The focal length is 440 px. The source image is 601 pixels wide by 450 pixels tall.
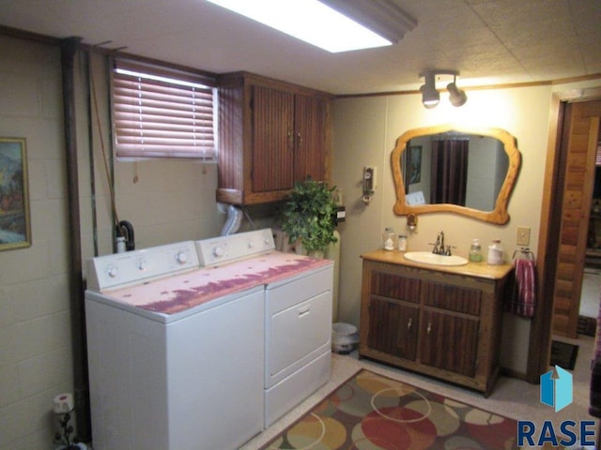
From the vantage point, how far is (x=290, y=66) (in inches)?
106

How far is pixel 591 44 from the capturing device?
2.06m

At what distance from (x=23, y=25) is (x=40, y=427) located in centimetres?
200

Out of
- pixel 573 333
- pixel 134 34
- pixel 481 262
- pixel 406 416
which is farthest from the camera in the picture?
pixel 573 333

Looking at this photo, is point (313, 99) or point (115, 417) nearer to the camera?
point (115, 417)

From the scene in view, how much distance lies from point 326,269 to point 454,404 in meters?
1.24

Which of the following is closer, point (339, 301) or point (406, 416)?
point (406, 416)

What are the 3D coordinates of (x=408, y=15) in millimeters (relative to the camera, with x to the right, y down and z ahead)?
(412, -796, 1683)

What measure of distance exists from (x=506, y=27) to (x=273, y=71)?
1476mm

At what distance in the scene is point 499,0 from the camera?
4.98ft

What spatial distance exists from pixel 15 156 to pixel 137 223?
0.76m

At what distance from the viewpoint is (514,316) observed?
336cm

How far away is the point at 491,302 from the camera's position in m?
2.98

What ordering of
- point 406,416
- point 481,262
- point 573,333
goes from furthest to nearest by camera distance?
1. point 573,333
2. point 481,262
3. point 406,416

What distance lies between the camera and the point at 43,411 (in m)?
2.35

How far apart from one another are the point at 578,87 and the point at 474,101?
0.67 metres

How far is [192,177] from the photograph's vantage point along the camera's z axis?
9.89 feet

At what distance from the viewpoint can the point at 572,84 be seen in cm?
295

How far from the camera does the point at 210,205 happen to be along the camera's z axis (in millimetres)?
3154

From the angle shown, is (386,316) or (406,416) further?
(386,316)

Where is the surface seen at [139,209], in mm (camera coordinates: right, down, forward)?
(-985, -95, 2711)

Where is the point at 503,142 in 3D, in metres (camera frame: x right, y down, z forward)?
(1.49, -0.61, 3.24)

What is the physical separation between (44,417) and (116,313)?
76 cm
